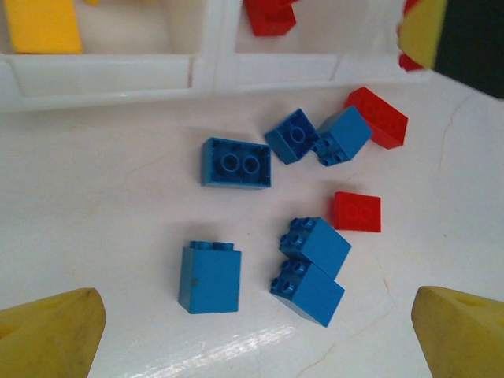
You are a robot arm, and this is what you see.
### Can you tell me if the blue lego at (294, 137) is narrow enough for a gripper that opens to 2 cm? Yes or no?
No.

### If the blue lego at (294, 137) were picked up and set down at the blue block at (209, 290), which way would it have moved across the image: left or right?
left

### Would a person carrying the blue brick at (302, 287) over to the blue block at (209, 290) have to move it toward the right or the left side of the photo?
left

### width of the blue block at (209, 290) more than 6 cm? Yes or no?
No.

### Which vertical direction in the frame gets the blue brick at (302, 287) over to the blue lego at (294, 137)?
up

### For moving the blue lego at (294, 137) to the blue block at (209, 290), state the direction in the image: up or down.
down

